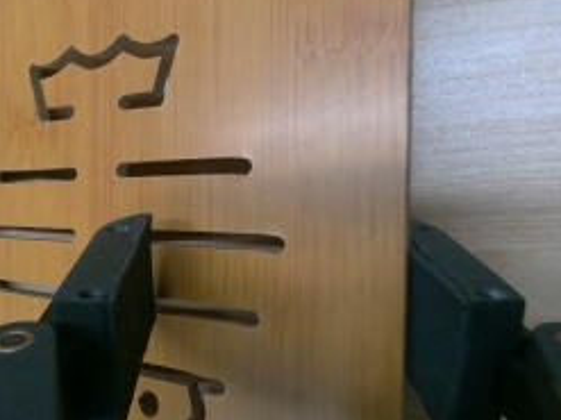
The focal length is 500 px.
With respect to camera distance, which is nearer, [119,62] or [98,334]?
[98,334]

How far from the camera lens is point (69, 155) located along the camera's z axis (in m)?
0.115

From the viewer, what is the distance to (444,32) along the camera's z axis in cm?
11.2

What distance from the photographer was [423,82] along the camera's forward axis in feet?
0.373

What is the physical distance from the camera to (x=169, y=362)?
0.326 ft

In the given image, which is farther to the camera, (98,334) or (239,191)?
(239,191)

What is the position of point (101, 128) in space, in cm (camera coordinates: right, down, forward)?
(-4.1, -1.9, 10.9)

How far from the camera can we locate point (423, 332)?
0.268 feet

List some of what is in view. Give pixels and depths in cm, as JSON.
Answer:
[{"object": "board", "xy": [312, 96], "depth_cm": 9.0}]

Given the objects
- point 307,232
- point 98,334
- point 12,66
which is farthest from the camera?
point 12,66

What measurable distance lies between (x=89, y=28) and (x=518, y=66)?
9.3cm

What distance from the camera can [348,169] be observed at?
3.45 inches

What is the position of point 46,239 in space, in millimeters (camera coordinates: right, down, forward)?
(-60, 8, 120)

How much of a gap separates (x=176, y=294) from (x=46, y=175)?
0.178 feet

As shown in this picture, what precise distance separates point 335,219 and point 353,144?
1.3 centimetres

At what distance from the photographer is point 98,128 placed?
10.9 centimetres

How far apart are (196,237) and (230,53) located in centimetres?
3.6

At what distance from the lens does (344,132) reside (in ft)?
0.289
